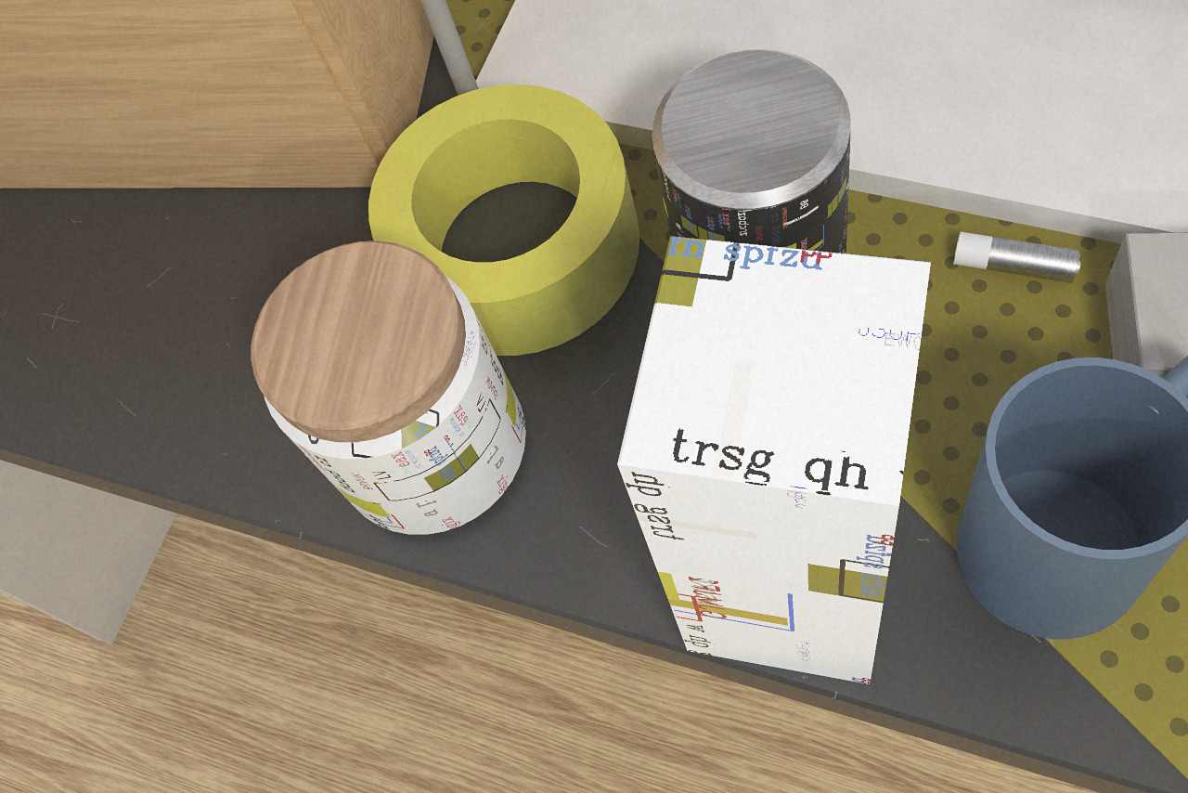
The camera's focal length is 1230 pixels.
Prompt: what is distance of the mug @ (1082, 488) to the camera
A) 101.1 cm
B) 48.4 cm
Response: B

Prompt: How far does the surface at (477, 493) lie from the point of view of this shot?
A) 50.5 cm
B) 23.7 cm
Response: A

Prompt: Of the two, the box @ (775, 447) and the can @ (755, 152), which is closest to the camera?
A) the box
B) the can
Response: A

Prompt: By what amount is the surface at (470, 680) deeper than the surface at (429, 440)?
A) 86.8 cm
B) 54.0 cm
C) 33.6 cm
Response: A

